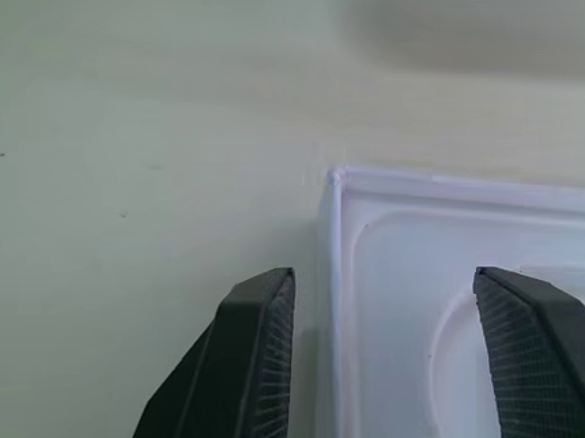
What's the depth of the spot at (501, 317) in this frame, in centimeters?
8.4 centimeters

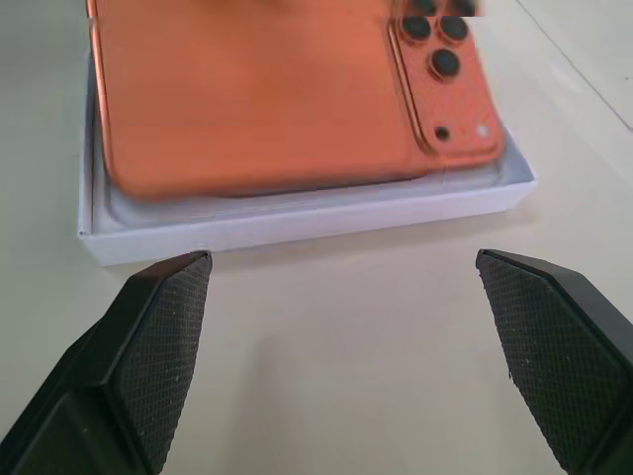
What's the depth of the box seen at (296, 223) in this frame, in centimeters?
15.2 centimeters

